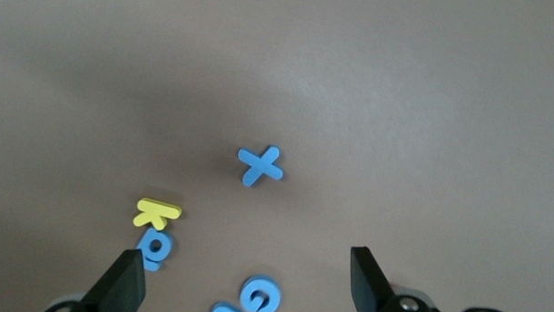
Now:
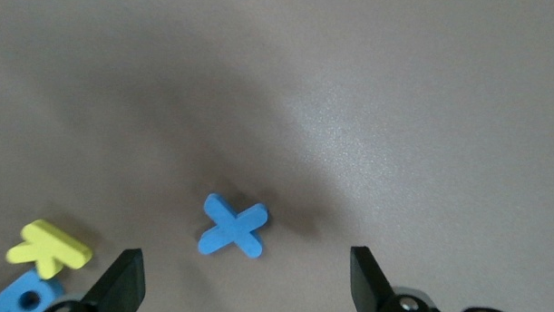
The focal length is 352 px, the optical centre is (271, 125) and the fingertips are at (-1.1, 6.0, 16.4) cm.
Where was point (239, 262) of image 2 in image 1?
[271, 185]
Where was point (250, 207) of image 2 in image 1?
[267, 149]
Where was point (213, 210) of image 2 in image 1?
[245, 158]
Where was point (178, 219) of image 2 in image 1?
[225, 171]
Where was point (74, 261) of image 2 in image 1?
[173, 215]
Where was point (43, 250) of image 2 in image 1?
[153, 214]
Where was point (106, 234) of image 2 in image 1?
[184, 193]
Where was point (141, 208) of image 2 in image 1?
[200, 171]
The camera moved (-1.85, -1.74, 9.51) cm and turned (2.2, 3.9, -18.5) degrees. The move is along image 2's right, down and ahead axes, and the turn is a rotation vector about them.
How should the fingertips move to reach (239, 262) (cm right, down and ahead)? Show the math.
Same point in image 1: (271, 185)
Lens distortion: small
Without the rotation = (271, 185) rotated by (-2.2, -3.9, 18.5) degrees = (226, 192)
Shift in y = 192 - 262 = -70 px
Pixels from centre = 192 - 125 = 67 px
Depth = (focal length * move down - pixels from centre * move ahead) / shift = (352 * (-1.74) - 67 * 9.51) / (-70) = (-612.48 - 637.17) / (-70) = -1249.65 / (-70) = 17.9 cm
Right of the camera = (x - centre x) * depth / focal length = (239 - 271) * 17.9 / 352 = -1.6 cm
Down from the camera = (y - centre y) * depth / focal length = (262 - 125) * 17.9 / 352 = 7.0 cm
From the fingertips = (right, down, depth) - fingertips = (-1.6, 7.0, 17.9) - (-1.1, 6.0, 16.4) = (-0.5, 1.0, 1.5) cm
Would the fingertips close on that exact spot? maybe
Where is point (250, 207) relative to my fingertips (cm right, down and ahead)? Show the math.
Same point in image 1: (267, 149)
Lens distortion: small
Without the rotation = (267, 149) rotated by (-2.2, -3.9, 18.5) degrees = (234, 156)
Shift in y = 156 - 207 = -51 px
Pixels from centre = 156 - 125 = 31 px
Depth = (focal length * move down - pixels from centre * move ahead) / shift = (352 * (-1.74) - 31 * 9.51) / (-51) = (-612.48 - 294.81) / (-51) = -907.29 / (-51) = 17.8 cm
Right of the camera = (x - centre x) * depth / focal length = (250 - 271) * 17.8 / 352 = -1.1 cm
Down from the camera = (y - centre y) * depth / focal length = (207 - 125) * 17.8 / 352 = 4.1 cm
From the fingertips = (right, down, depth) - fingertips = (-1.1, 4.1, 17.8) - (-1.1, 6.0, 16.4) = (0.0, -1.9, 1.4) cm
Would the fingertips close on that exact spot? no
